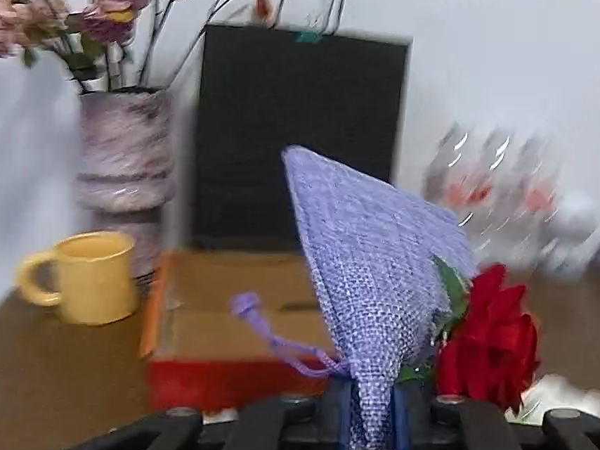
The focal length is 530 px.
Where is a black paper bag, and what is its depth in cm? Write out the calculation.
Position in the image: (272, 88)
Opposite edges: (193, 132), (394, 153)
Size in the image = sqrt((394 - 193)**2 + (153 - 132)**2) = 202 px
Actual size ~ 24.8 cm
Distance from the camera = focal length * actual size / size in the image = 530 * 24.8 / 202 = 65.1 cm
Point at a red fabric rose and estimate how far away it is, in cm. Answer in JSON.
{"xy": [494, 323], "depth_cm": 13.1}
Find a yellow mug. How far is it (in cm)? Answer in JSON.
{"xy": [96, 291], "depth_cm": 49.9}
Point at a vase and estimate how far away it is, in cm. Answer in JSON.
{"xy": [124, 186], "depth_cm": 58.4}
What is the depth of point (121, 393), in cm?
41.0
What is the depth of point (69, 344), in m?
0.465
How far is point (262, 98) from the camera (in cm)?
59.8
